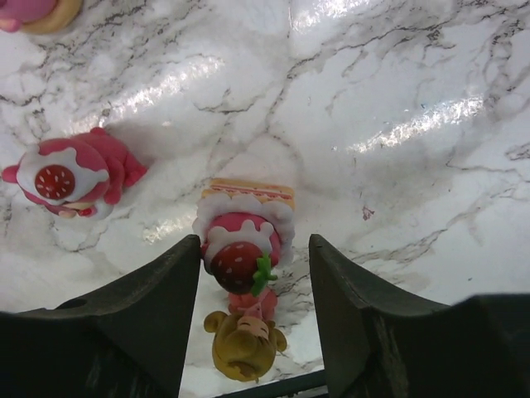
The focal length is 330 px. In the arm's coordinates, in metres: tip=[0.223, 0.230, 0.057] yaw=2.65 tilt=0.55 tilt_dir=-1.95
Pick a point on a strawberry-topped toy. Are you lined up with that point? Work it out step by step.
Strawberry-topped toy: at (243, 224)
Going straight down, the gripper lands at: (254, 243)
Gap right in the picture ≈ -0.004 m
Gap up in the picture ≈ 0.012 m
Picture right, in the arm's axes = (cos(yaw), sin(yaw)) = (cos(2.65), sin(2.65)) = (-0.882, 0.472)
Picture up, in the arm's axes = (-sin(yaw), cos(yaw)) = (-0.472, -0.882)
Move = gap right × picture right + gap up × picture up = -0.004 × (-0.882, 0.472) + 0.012 × (-0.472, -0.882) = (-0.002, -0.012) m
New position = tip + move = (0.223, 0.230) + (-0.002, -0.012) = (0.221, 0.218) m
Length of the move = √((-0.002)² + (-0.012)²) = 0.012 m
Lined up (within 0.02 m)? 0.012 < 0.02, so yes
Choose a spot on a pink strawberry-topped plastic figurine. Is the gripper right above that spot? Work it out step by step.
Pink strawberry-topped plastic figurine: at (78, 174)
Going straight down, the gripper lands at: (254, 243)
Gap right in the picture ≈ -0.069 m
Gap up in the picture ≈ 0.036 m
Picture right, in the arm's axes = (cos(yaw), sin(yaw)) = (cos(2.65), sin(2.65)) = (-0.882, 0.472)
Picture up, in the arm's axes = (-sin(yaw), cos(yaw)) = (-0.472, -0.882)
Move = gap right × picture right + gap up × picture up = -0.069 × (-0.882, 0.472) + 0.036 × (-0.472, -0.882) = (0.044, -0.064) m
New position = tip + move = (0.223, 0.230) + (0.044, -0.064) = (0.267, 0.166) m
Length of the move = √(0.044² + (-0.064)²) = 0.078 m
Lined up (within 0.02 m)? 0.078 ≥ 0.02, so no
